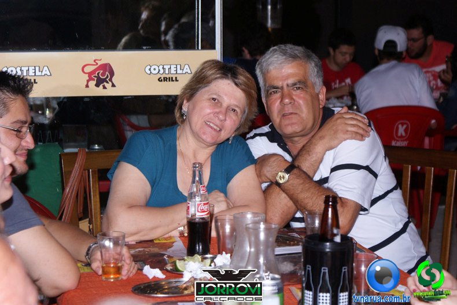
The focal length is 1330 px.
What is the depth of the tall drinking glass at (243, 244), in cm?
334.1
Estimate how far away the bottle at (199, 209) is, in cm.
343.0
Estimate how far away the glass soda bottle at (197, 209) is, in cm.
343.0
